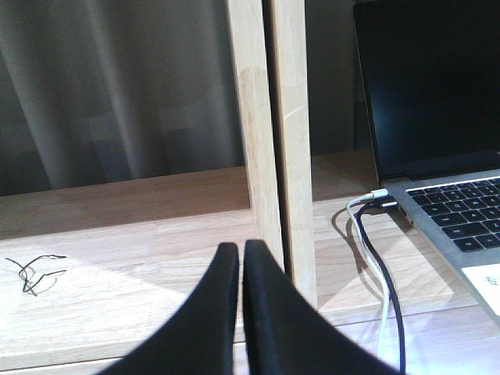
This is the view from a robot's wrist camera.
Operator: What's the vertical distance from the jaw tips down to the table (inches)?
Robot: 6.6 inches
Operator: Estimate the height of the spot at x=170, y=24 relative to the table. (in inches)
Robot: 8.0 inches
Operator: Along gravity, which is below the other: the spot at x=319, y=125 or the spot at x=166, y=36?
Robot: The spot at x=319, y=125
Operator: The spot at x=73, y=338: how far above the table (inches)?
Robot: 0.0 inches
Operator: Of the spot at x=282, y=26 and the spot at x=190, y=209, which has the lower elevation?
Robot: The spot at x=190, y=209
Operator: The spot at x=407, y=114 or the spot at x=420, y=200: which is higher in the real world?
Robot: The spot at x=407, y=114
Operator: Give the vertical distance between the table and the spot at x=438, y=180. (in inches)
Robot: 0.7 inches
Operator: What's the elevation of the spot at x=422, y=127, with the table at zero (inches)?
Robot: 2.6 inches
